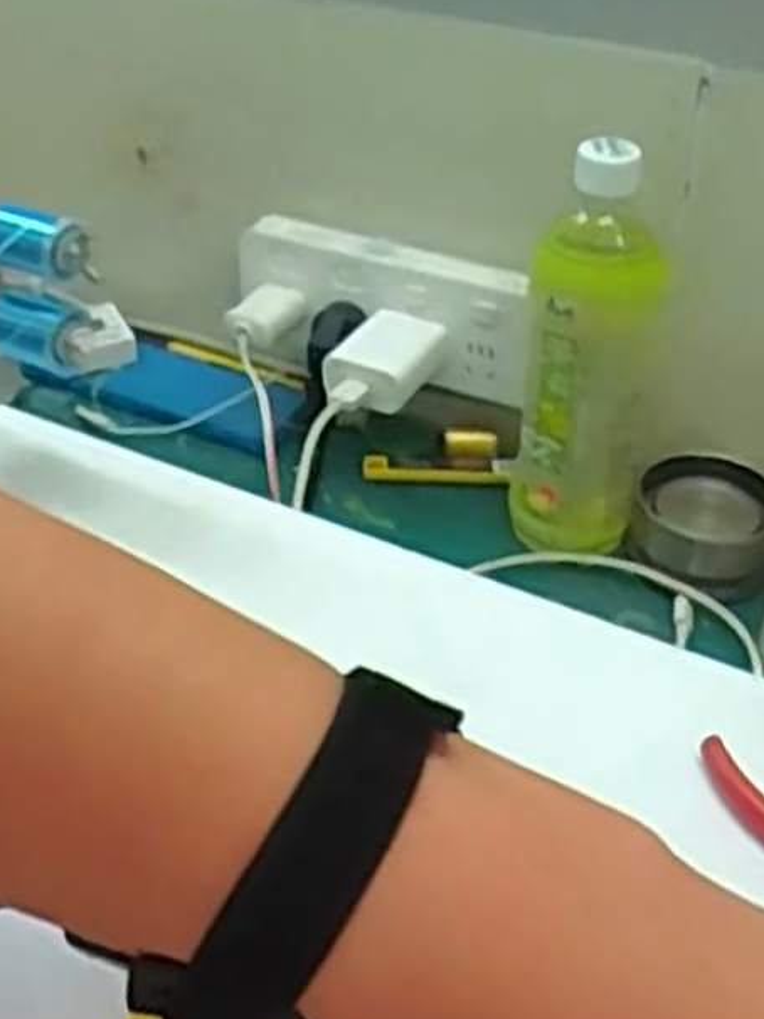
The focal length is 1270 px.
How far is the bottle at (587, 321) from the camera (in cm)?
63.5
